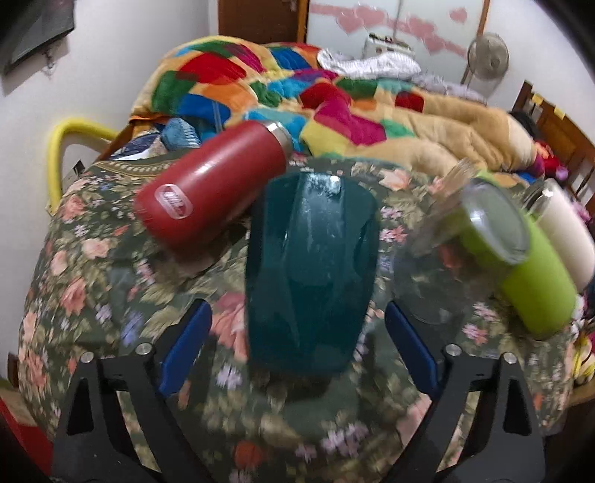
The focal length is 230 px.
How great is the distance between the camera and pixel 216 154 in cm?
13.4

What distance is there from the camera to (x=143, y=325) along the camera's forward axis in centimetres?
12.5

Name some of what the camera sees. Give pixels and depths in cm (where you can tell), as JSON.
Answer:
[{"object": "dark teal cup", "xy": [311, 268], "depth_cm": 8.4}, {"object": "clear glass cup", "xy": [435, 256]}, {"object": "green bottle", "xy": [540, 285]}, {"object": "white bottle", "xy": [565, 230]}, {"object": "red bottle", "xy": [212, 190], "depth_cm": 12.9}, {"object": "floral cloth", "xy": [112, 282], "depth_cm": 16.0}]

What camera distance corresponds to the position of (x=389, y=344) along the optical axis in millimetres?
127

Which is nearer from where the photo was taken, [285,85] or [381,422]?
[381,422]

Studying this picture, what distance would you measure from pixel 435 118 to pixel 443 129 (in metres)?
0.041

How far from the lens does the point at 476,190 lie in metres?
0.089

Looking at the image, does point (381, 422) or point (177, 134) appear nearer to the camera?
point (381, 422)

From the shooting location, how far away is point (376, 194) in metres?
0.190

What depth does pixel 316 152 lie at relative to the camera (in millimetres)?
364

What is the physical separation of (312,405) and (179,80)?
2.032ft

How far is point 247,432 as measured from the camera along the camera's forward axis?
9.5 cm

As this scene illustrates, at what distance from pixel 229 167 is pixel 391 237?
128 millimetres

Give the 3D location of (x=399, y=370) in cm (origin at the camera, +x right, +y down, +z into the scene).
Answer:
(6.4, 8.3, 11.7)

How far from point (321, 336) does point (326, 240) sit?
0.122 ft

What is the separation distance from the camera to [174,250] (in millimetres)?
120

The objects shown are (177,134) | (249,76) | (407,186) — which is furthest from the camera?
(249,76)

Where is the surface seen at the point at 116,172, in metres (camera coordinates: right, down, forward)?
(-0.362, -0.134, 0.336)
